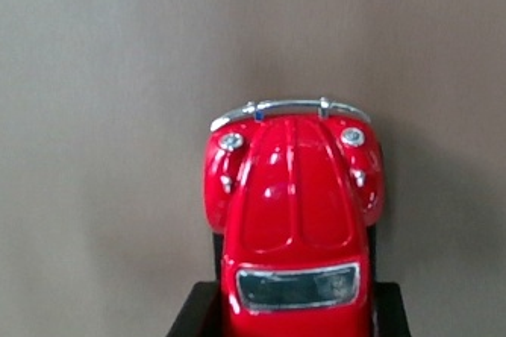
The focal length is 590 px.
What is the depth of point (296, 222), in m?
0.135
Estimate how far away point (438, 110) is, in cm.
16.2
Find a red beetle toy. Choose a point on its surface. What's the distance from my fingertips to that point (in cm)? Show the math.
Where the fingertips would meet: at (295, 314), depth: about 16.4 cm
Red beetle toy: at (294, 176), depth: about 13.7 cm
Ahead = object depth - fingertip depth = 13.7 - 16.4 = -2.7 cm
Right of the fingertips: about 0.2 cm
Down from the fingertips: about -4.2 cm
Total distance = sqrt(ahead^2 + right^2 + down^2) = sqrt((-2.7)^2 + 0.2^2 + (-4.2)^2) = 5.0 cm
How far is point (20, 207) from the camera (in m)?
0.157
